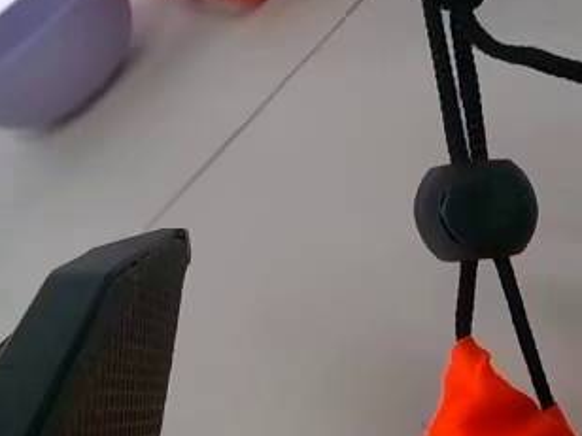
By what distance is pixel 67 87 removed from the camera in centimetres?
45.2

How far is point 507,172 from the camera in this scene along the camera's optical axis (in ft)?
0.351

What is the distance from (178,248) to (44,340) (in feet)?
0.109

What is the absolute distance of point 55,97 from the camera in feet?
1.488

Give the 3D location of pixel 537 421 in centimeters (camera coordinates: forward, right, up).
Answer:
(10.6, 3.6, -3.0)

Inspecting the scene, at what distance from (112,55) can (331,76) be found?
0.640 feet

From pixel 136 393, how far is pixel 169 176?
26.9 cm

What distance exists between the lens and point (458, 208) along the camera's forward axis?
10.6 cm

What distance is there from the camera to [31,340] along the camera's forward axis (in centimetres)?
7.0

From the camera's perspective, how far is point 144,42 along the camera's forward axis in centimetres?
51.1

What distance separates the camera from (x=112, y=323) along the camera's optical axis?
7.5 centimetres

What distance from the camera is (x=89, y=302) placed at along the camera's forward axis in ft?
0.242

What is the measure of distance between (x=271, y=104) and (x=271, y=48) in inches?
2.19

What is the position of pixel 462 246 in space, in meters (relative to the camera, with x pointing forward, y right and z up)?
(0.106, 0.025, -0.004)
